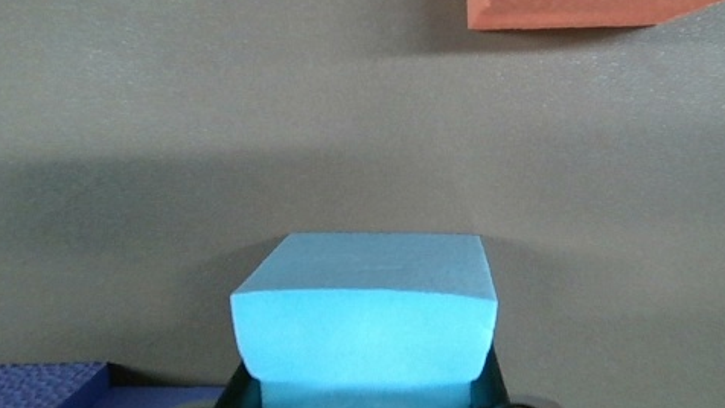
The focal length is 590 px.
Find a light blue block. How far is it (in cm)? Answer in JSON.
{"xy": [340, 309], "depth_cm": 13.2}
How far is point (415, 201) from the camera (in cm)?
18.7
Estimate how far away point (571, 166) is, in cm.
18.6
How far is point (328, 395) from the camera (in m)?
0.134
